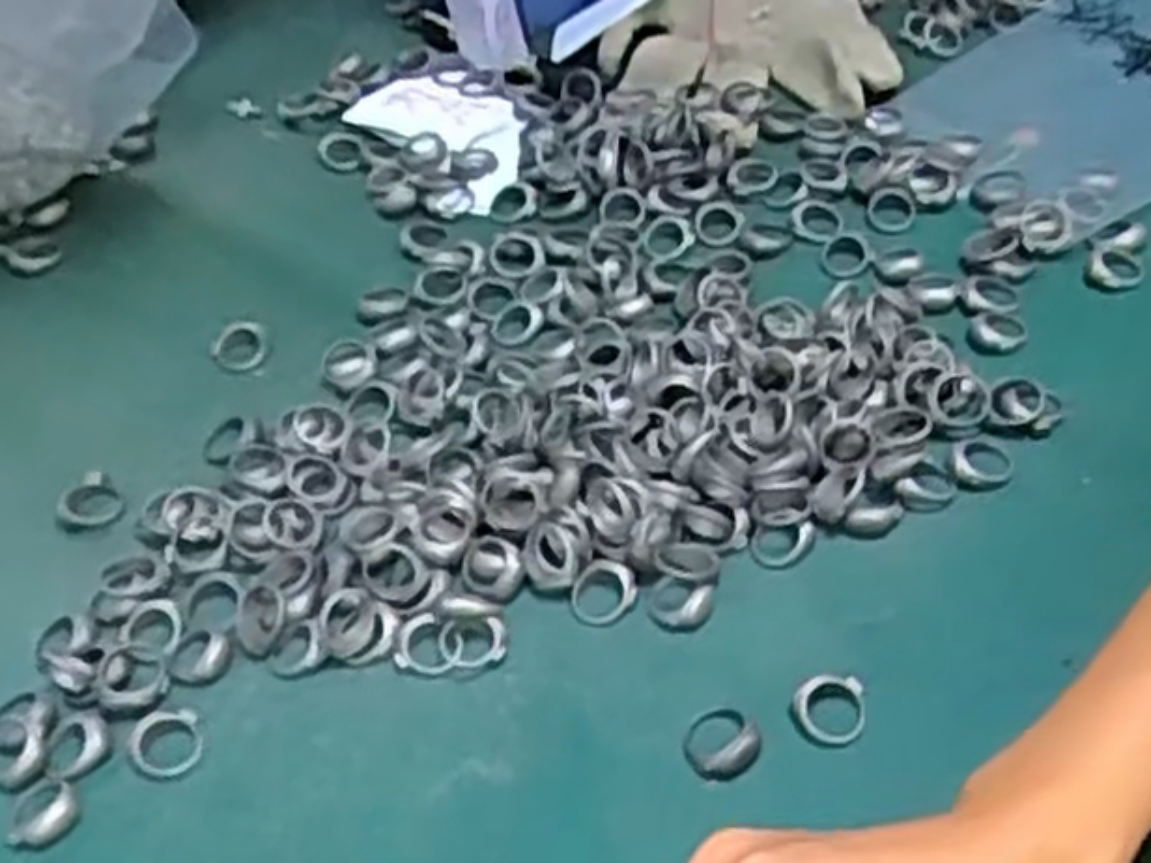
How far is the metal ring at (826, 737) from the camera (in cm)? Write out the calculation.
Edges: (790, 710), (866, 710)
Actual size ≈ 2.4 cm
Size in pixels = 866 - 790 = 76 px
Focal length ≈ 1380 px
Depth = focal length * actual size / size in pixels = 1380 * 2.4 / 76 = 43.6 cm
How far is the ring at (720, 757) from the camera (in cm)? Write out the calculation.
Edges: (681, 744), (762, 744)
Actual size ≈ 2.6 cm
Size in pixels = 762 - 681 = 81 px
Depth = focal length * actual size / size in pixels = 1380 * 2.6 / 81 = 44.3 cm
